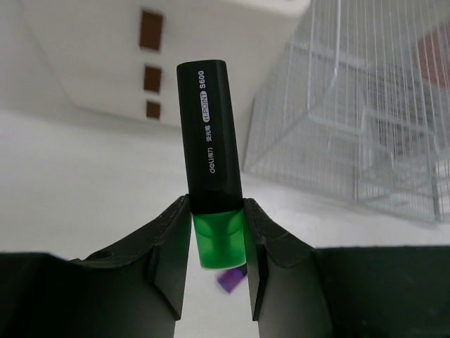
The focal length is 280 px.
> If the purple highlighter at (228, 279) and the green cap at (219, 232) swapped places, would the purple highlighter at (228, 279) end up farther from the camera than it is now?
no
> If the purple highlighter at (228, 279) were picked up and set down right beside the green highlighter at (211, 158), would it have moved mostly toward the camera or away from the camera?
toward the camera
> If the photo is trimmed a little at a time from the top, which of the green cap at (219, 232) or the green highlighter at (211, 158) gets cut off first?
the green highlighter
